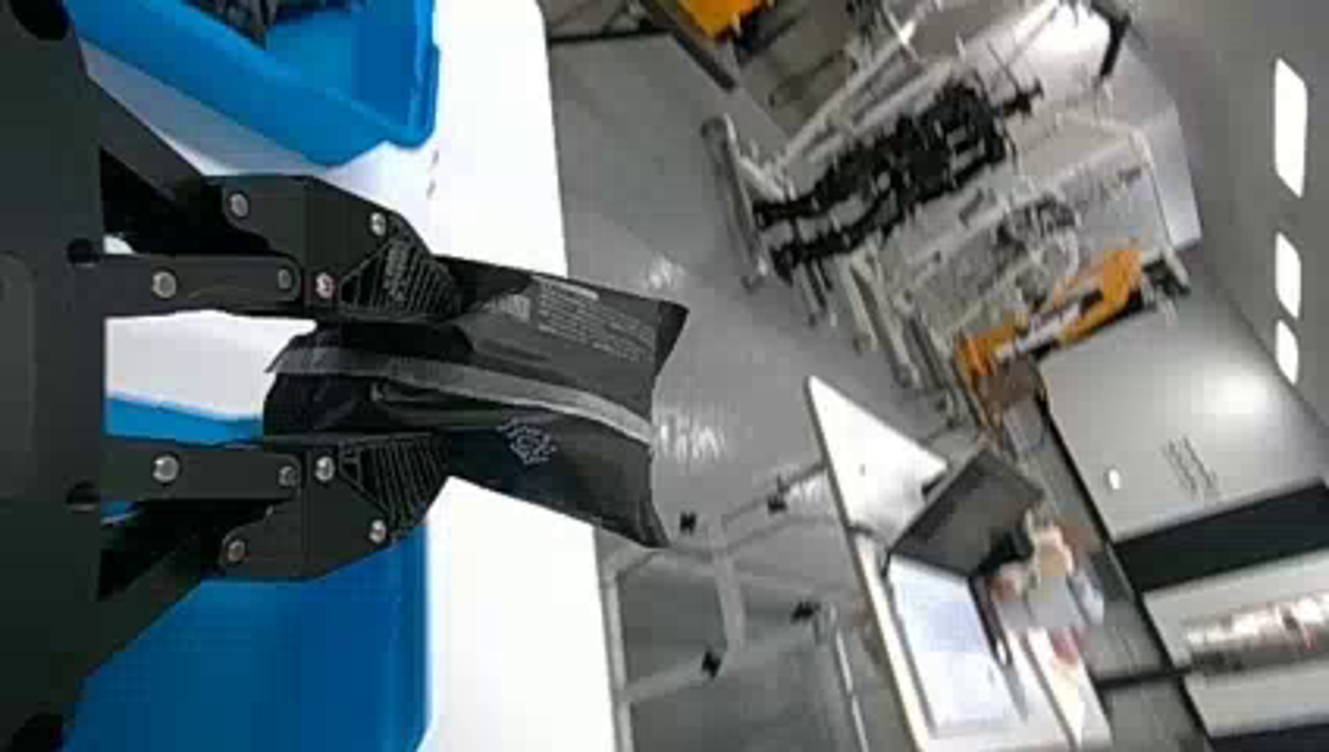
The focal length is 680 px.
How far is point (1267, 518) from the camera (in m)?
7.04
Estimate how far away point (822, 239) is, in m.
3.30
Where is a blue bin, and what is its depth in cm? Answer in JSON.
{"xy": [349, 108], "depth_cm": 38.6}
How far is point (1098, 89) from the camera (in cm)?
285.9
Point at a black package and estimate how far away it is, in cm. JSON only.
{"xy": [525, 377], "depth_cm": 16.8}
